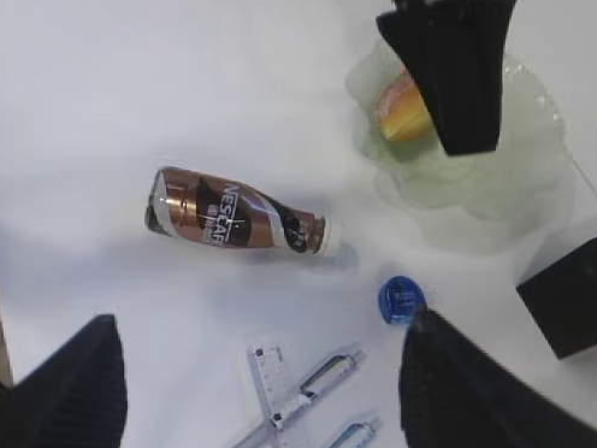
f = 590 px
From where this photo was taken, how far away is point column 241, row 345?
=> 0.487 m.
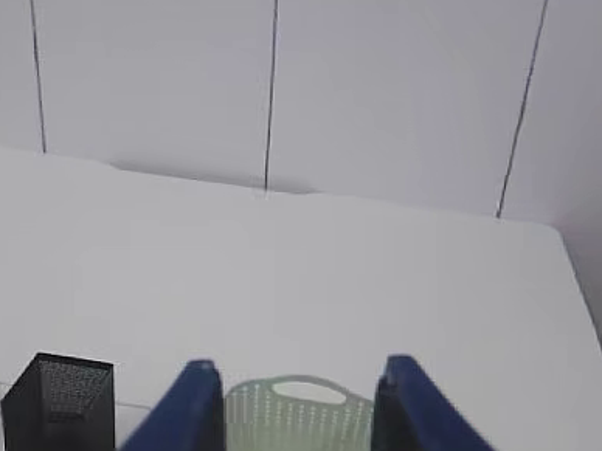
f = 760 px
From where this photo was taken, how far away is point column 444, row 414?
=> 0.099 m.
